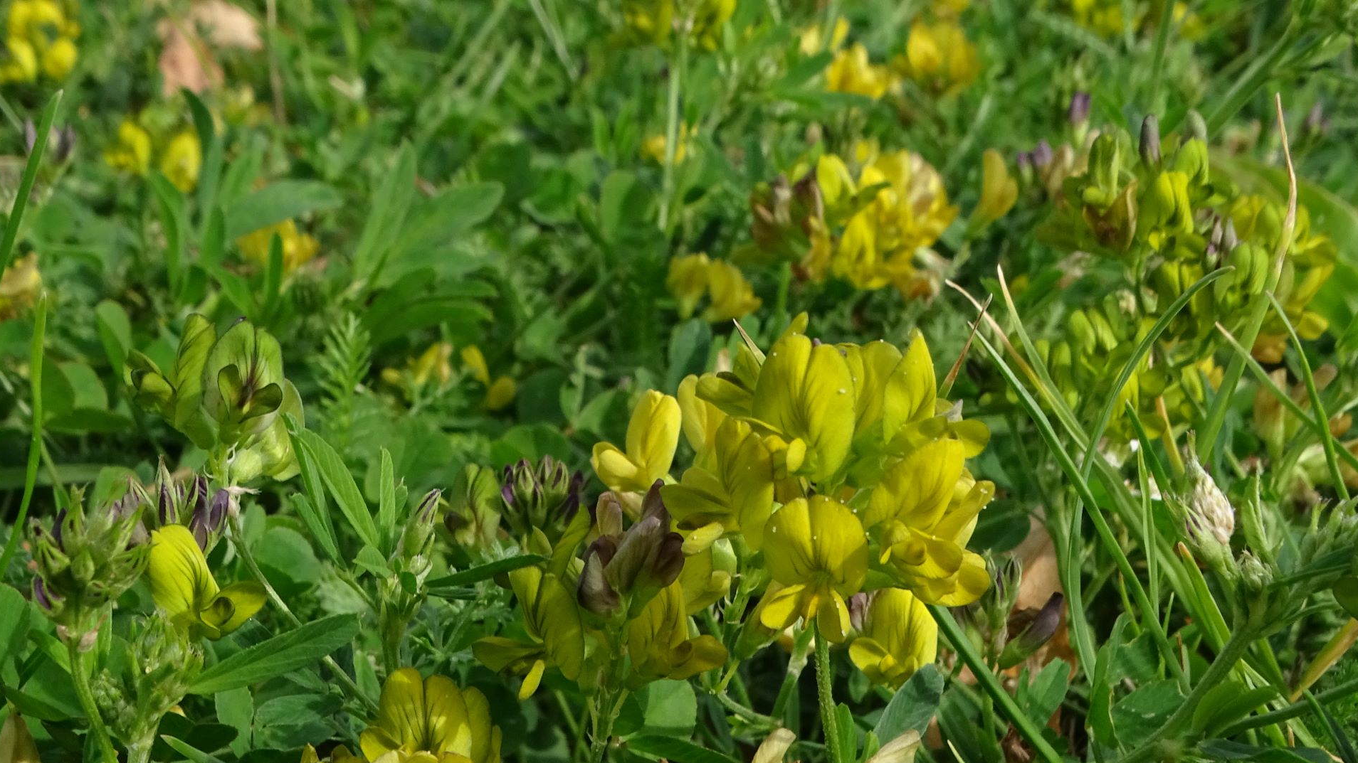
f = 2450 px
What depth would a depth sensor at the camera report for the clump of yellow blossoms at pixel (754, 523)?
6.9 in

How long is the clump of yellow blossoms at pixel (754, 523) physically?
1.6 in

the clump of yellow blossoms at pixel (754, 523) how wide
1.0 in

